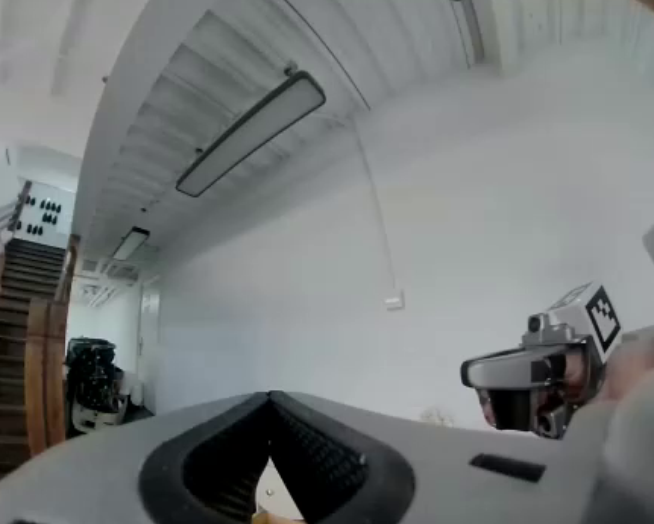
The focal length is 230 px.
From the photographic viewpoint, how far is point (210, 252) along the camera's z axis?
2.117m

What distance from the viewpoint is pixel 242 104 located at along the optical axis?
1262 millimetres

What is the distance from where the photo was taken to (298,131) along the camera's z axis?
5.227 feet

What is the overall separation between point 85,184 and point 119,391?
288.1cm

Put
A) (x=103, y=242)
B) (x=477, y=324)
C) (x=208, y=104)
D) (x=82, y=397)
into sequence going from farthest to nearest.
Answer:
1. (x=103, y=242)
2. (x=82, y=397)
3. (x=208, y=104)
4. (x=477, y=324)

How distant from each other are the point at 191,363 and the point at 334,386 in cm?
160.2

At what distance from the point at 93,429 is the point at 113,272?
9.697 feet

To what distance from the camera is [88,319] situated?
4.817 meters

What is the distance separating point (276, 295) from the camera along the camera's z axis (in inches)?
60.53

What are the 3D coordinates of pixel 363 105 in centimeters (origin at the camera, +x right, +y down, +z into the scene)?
(29.1, -106.1, 145.7)

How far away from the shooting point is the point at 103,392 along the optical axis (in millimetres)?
1777

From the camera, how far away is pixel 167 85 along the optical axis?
38.22 inches

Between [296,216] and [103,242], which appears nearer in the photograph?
[296,216]

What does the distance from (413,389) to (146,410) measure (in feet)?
11.851

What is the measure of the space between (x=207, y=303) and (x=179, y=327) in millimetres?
640

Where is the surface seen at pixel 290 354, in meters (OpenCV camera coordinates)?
(-0.213, 0.585, 1.364)

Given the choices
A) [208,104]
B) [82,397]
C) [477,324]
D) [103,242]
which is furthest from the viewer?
[103,242]

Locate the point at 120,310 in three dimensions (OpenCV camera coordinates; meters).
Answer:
(-4.701, 1.087, 3.835)

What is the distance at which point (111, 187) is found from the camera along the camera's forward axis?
1557mm

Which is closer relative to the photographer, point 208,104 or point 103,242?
point 208,104

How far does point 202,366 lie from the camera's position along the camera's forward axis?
1.792 metres

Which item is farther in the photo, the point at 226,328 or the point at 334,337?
the point at 226,328

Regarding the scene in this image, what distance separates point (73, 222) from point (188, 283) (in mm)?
1518
